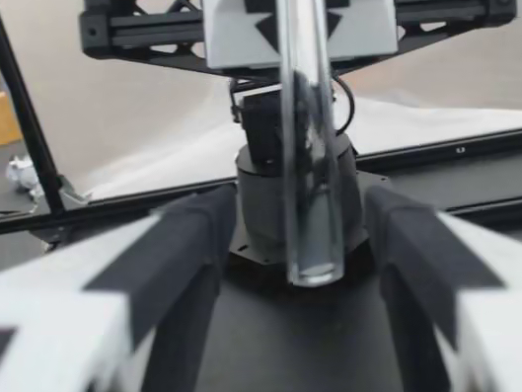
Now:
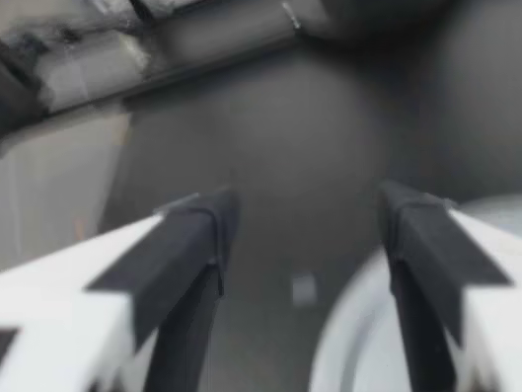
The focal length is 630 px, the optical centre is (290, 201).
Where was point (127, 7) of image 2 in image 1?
[43, 197]
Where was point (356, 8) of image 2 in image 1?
[282, 235]
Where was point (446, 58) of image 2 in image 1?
[371, 303]
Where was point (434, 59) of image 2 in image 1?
[359, 302]
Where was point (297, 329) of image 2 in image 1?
out of view
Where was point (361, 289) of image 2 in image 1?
out of view
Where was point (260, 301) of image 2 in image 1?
out of view
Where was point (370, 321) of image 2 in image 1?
out of view
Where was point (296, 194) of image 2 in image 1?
out of view
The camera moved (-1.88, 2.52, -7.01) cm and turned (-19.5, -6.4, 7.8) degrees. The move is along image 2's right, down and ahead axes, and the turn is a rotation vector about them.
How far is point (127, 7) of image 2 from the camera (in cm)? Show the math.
In image 1: (43, 197)
Lens distortion: small
With the camera's turn undone = (43, 197) rotated by (19.5, 6.4, -7.8) degrees = (98, 9)
Disparity in x = 98 − 127 = -29 px
Pixels from centre = 98 − 290 = -192 px
Depth = (focal length × move right − pixels from centre × move ahead) / disparity = (630 × (-1.88) − (-192) × (-7.01)) / (-29) = (-1184.4 − 1345.92) / (-29) = -2530.32 / (-29) = 87.3 cm
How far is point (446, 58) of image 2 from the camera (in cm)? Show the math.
In image 1: (371, 303)
Lens distortion: small
With the camera's turn undone = (371, 303) rotated by (19.5, 6.4, -7.8) degrees = (444, 69)
Disparity in y = 69 − 58 = 11 px
Pixels from centre = 69 − 201 = -132 px
Depth = (focal length × move down − pixels from centre × move ahead) / disparity = (630 × 2.52 − (-132) × (-7.01)) / 11 = (1587.6 − 925.32) / 11 = 662.28 / 11 = 60.2 cm
